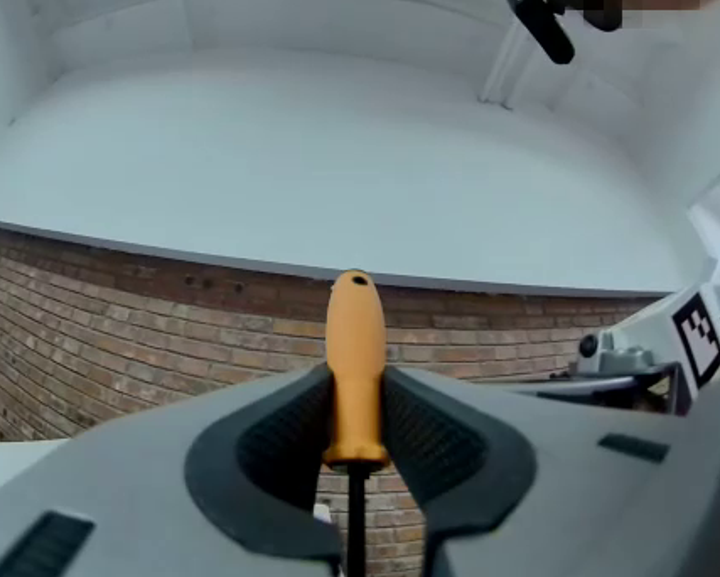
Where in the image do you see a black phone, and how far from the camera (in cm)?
black phone not found
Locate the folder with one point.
no folder in view
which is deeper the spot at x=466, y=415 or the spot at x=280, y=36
the spot at x=280, y=36
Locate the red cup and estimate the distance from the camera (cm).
not visible
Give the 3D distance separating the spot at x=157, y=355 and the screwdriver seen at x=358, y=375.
94.2 centimetres
